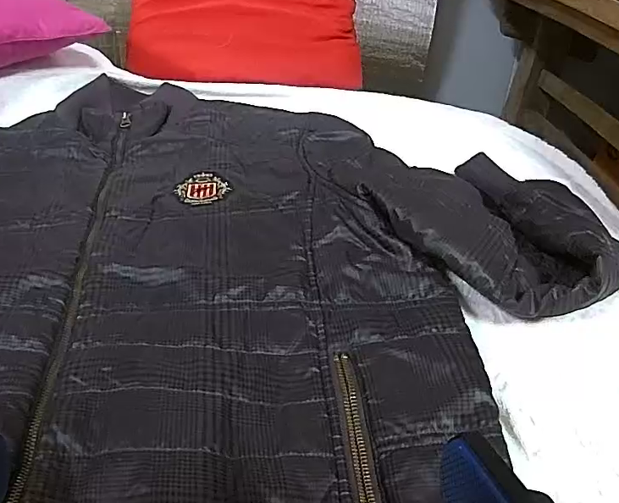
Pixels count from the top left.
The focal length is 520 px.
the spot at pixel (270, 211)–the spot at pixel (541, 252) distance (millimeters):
236
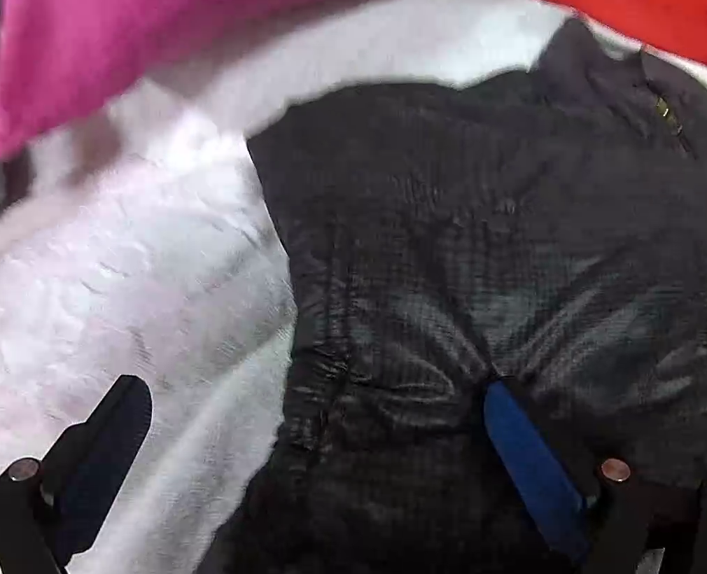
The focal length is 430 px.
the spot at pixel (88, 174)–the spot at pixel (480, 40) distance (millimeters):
280
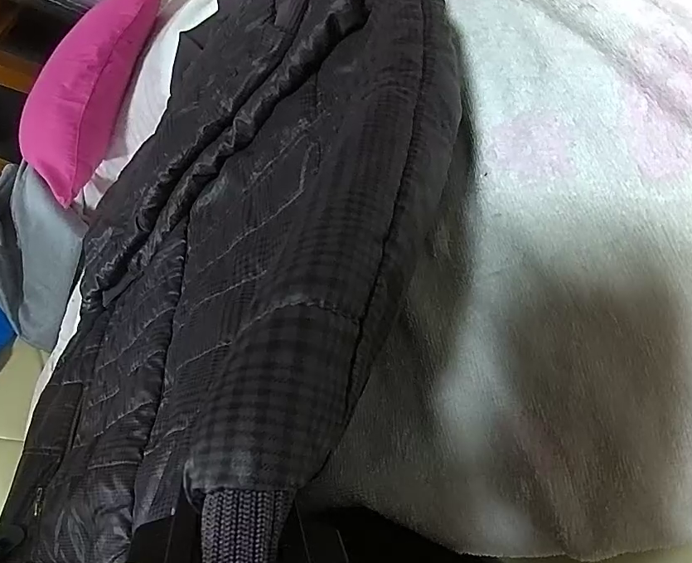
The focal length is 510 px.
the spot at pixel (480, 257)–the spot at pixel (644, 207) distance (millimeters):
67
